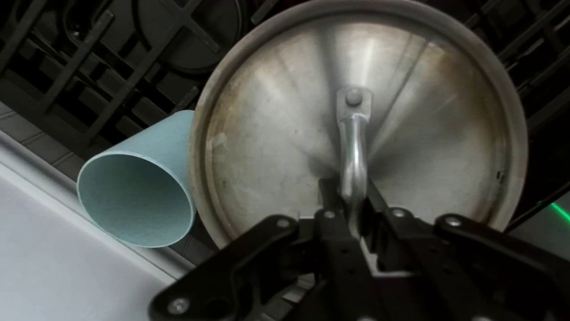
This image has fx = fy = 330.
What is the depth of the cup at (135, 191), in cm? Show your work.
Actual span ≈ 9.0 cm
Edge pixels: (134, 134), (137, 245)
Span in the image = sqrt((137 - 134)^2 + (245 - 134)^2) = 111 px
Depth = focal length * actual span / span in the image = 330 * 9.0 / 111 = 26.8 cm
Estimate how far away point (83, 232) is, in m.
0.413
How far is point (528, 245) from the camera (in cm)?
10.6
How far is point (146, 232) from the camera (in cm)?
27.4
